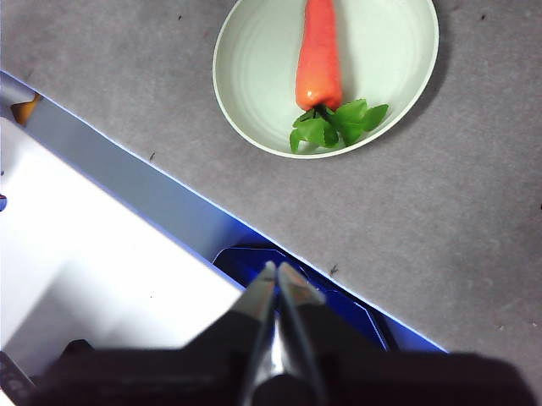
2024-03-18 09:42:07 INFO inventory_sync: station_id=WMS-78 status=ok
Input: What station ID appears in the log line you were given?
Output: WMS-78
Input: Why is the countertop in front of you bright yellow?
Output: The countertop isn't yellow; it is grey.
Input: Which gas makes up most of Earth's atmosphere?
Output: Nitrogen
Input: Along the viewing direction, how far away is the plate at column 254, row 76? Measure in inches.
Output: 14.6
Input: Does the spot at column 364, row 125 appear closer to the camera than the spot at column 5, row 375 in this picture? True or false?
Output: True.
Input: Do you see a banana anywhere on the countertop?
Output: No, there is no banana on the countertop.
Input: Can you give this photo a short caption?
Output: Toy vegetable on a round dish
